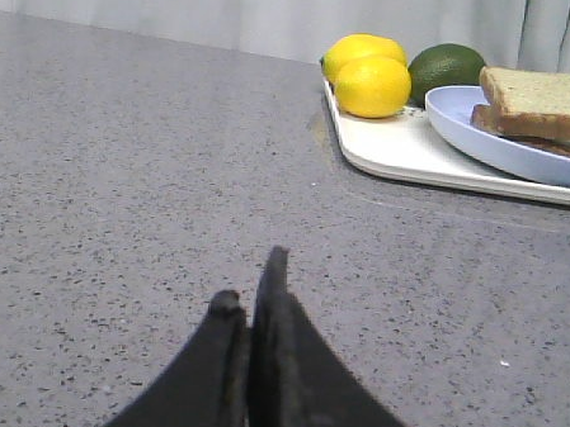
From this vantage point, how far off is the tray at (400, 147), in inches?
20.1 in.
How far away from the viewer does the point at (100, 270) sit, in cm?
27.8 cm.
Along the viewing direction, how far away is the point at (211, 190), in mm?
375 mm.
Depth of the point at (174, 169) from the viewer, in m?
0.395 m.
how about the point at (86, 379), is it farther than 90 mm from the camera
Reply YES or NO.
YES.
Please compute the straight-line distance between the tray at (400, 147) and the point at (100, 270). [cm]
30.3 cm.
